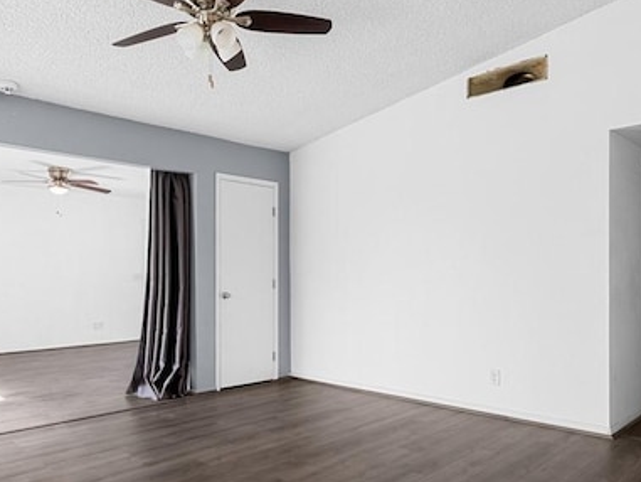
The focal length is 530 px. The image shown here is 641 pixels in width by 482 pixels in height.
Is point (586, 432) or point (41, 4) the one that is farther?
point (586, 432)

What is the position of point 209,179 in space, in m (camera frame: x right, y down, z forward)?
(-1.16, -0.62, 5.41)

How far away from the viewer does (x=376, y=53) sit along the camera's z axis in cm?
425

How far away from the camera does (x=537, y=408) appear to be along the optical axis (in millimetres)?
4240

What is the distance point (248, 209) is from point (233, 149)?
0.66m

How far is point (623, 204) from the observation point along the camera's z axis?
14.0ft

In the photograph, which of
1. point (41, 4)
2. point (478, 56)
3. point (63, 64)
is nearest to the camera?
point (41, 4)

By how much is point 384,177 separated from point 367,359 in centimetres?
182

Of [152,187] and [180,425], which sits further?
[152,187]

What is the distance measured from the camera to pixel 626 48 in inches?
159

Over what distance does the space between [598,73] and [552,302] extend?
1.69 metres

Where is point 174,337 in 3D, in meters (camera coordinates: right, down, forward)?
(-1.49, 0.98, 5.15)

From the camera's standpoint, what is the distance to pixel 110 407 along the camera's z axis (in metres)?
4.61

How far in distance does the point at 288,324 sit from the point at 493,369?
8.03ft

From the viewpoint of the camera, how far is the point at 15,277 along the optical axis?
7872 millimetres

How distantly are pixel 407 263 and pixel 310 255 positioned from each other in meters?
1.29

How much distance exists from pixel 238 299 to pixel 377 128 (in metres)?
2.25

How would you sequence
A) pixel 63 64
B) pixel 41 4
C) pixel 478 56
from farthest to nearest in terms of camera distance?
pixel 478 56, pixel 63 64, pixel 41 4

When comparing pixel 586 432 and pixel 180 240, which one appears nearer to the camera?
pixel 586 432

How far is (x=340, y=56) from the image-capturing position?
4.21 m

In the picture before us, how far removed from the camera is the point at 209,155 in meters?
5.44

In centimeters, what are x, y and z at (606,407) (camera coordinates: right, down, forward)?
(203, 120, 392)

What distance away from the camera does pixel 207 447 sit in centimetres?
353
